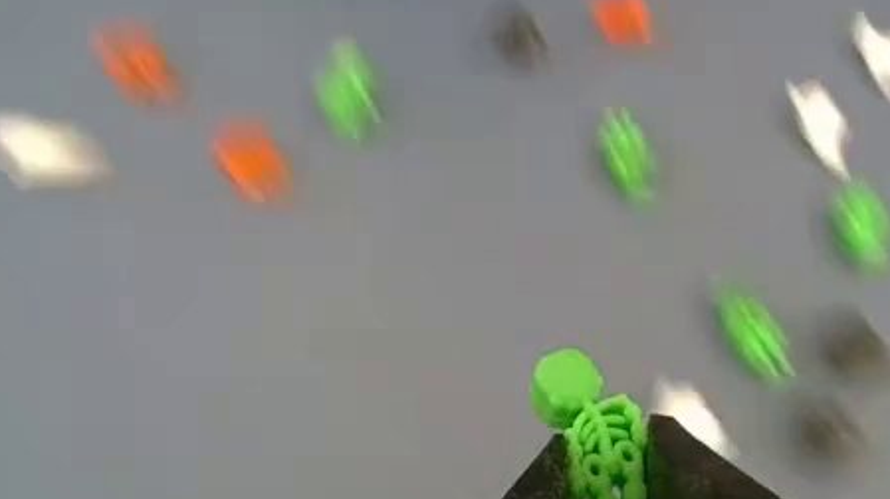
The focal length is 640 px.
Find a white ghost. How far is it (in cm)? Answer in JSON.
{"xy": [46, 155], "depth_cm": 25.0}
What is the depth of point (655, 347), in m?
0.25
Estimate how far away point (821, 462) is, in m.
0.23
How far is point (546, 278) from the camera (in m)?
0.25
